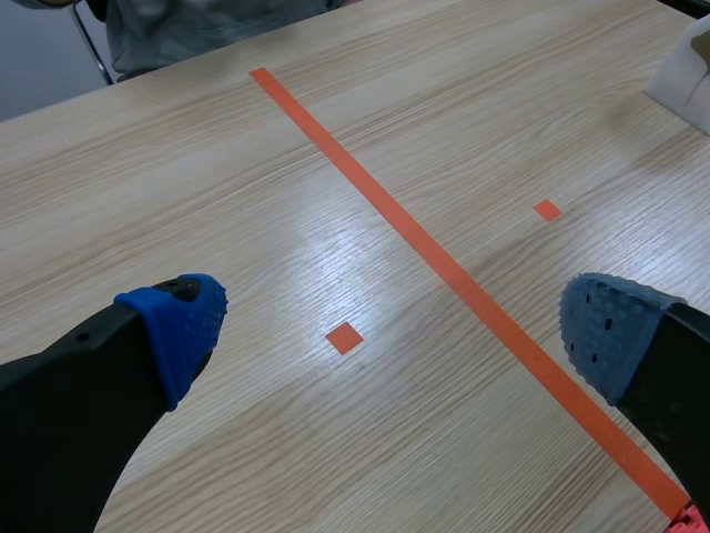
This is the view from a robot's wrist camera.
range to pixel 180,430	27.8 centimeters.
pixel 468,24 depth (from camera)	54.5 centimeters.
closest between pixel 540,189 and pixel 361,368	Pixel 361,368.
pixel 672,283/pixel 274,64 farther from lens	Pixel 274,64.
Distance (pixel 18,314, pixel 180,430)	16.0 centimeters.
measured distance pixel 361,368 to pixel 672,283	26.1 centimeters.
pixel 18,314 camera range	31.9 centimeters.
